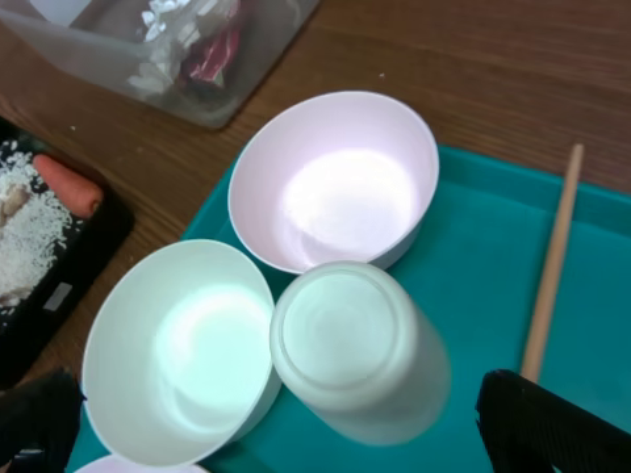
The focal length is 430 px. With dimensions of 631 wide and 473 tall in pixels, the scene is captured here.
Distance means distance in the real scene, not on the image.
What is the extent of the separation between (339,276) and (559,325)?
123mm

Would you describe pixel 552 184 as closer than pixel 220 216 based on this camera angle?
Yes

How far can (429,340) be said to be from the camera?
175mm

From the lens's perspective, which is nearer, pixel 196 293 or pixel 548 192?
pixel 548 192

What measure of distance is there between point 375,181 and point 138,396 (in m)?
0.193

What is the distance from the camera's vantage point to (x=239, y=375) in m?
0.244

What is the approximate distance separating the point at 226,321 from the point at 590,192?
0.210 metres

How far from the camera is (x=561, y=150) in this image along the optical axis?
0.260m

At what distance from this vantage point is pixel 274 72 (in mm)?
369

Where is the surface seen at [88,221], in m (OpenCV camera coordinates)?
(-0.164, -0.011, 0.295)

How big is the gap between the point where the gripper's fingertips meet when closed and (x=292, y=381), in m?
0.065

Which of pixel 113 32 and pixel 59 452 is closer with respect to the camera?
pixel 59 452

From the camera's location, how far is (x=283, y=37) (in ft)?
1.193

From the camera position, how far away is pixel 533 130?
27.1cm

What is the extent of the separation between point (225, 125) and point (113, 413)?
0.236 metres

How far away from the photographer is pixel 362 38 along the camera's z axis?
0.353 meters

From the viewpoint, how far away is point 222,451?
235 millimetres

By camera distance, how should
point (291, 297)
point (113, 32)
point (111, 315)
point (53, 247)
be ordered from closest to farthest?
1. point (291, 297)
2. point (111, 315)
3. point (53, 247)
4. point (113, 32)

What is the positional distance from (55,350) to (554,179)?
0.345m

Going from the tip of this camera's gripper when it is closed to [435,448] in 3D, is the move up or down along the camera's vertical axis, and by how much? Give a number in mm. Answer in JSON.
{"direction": "down", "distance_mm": 67}

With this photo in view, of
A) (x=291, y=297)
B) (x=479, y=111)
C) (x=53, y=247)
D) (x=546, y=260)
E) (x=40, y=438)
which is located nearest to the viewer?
(x=40, y=438)

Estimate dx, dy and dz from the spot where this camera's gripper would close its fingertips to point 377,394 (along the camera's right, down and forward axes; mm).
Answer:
(30, 21, 56)

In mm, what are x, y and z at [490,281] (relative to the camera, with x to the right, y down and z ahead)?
(93, 24, 236)

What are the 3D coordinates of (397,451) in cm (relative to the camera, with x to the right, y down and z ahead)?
(4.0, 10.6, 21.3)

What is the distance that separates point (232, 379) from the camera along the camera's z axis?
0.245m

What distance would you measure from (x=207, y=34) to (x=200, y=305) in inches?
7.45

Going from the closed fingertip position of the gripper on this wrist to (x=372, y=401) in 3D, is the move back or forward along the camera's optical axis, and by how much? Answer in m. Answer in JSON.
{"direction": "forward", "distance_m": 0.056}
